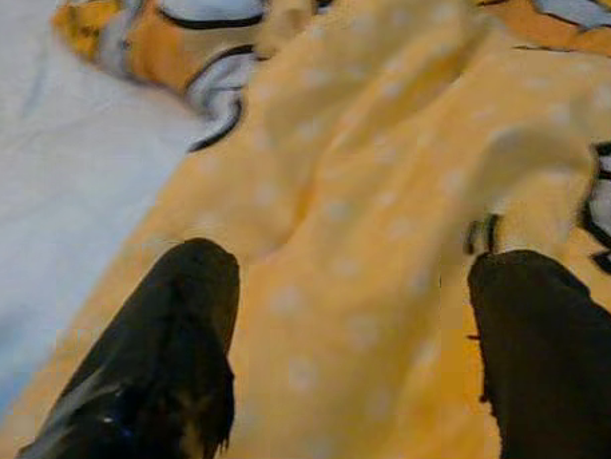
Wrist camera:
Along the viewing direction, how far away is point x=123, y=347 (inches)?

2.7

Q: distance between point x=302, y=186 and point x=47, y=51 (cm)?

35.5

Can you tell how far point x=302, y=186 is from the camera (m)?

0.251

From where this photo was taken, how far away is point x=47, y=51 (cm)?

48.2

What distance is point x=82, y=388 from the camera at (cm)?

6.5

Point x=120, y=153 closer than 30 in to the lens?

Yes

